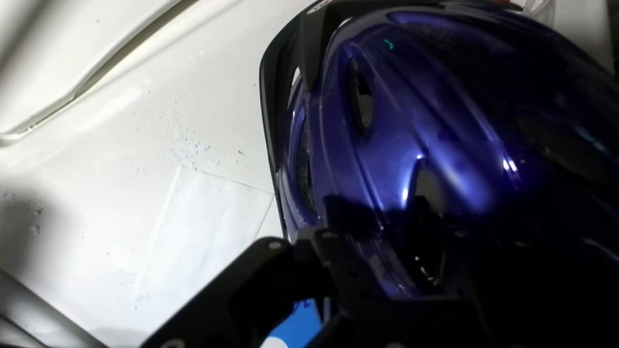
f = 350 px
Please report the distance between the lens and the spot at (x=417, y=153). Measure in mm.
About 135 mm.
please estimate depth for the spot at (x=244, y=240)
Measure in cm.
About 40.4 cm.
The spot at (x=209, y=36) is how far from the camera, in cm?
About 31.9 cm.
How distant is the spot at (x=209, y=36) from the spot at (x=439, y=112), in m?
About 0.253 m.
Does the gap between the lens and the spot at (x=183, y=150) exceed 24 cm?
Yes.
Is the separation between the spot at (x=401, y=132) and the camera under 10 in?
Yes.
